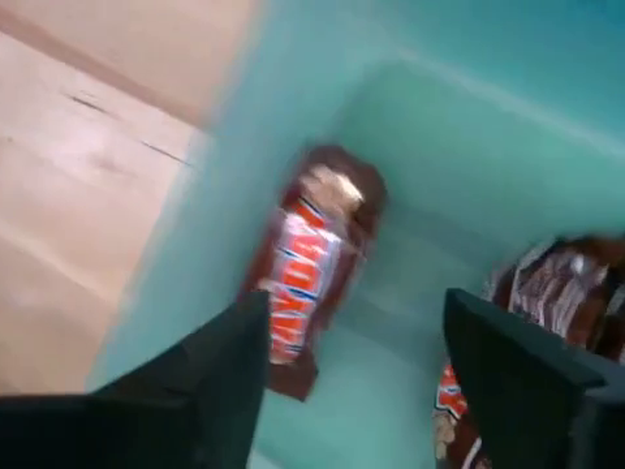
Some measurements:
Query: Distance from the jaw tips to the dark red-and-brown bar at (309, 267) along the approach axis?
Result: around 3.4 centimetres
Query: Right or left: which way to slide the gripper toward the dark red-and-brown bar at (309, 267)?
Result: left
